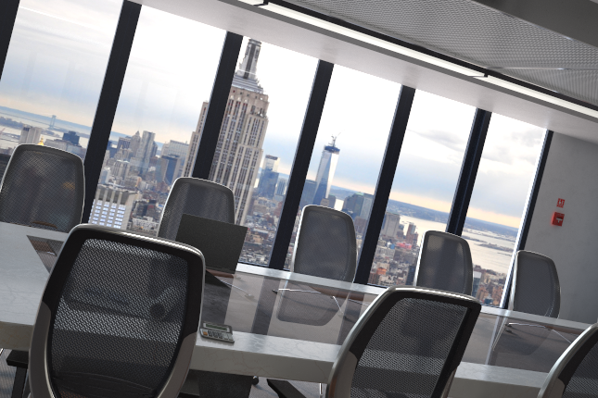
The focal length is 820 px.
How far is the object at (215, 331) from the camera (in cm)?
309.8
